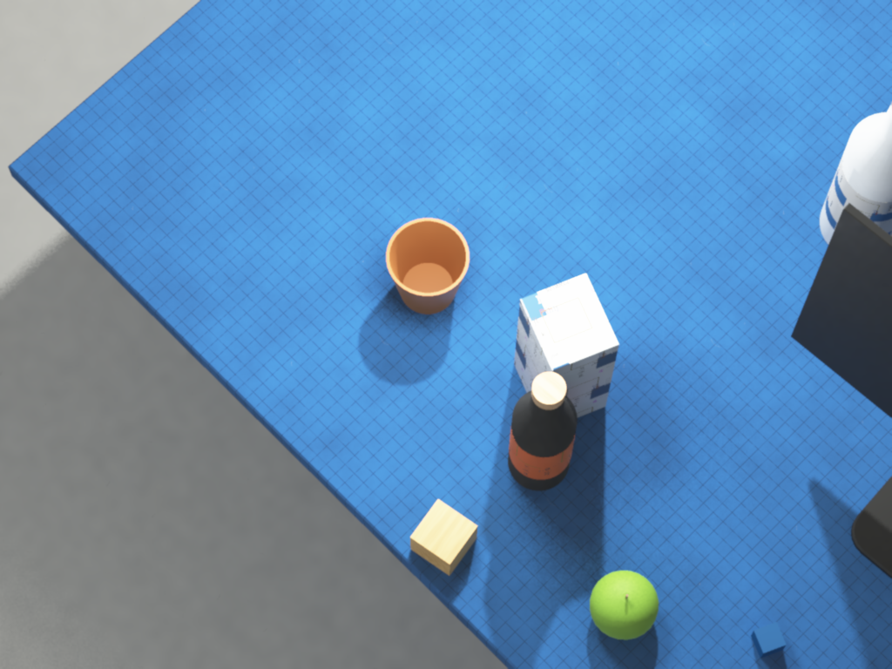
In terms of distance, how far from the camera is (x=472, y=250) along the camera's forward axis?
99.64 inches

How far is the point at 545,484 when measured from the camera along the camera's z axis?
243.2cm

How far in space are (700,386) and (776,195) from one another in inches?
8.57

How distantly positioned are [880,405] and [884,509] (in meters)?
0.143

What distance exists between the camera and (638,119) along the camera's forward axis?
2.578 metres

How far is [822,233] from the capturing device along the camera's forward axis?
8.315 feet

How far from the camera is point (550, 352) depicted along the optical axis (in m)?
2.297

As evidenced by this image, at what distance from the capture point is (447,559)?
2.381 metres

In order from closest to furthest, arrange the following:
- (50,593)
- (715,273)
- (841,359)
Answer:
(841,359), (715,273), (50,593)

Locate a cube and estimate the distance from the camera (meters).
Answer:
(768, 639), 2.380 meters

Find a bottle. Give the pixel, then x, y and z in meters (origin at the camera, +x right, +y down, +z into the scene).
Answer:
(542, 434), at (0.087, 0.090, 2.301)

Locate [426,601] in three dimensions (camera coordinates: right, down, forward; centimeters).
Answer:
(-2.4, 32.8, 311.8)

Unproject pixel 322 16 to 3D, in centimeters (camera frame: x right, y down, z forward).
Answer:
(-12.7, -32.7, 261.4)

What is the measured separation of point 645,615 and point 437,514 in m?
0.216

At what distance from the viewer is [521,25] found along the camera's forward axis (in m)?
2.612

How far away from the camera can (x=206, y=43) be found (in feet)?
8.541

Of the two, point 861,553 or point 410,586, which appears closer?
point 861,553

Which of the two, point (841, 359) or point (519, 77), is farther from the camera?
point (519, 77)

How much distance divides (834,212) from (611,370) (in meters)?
0.289
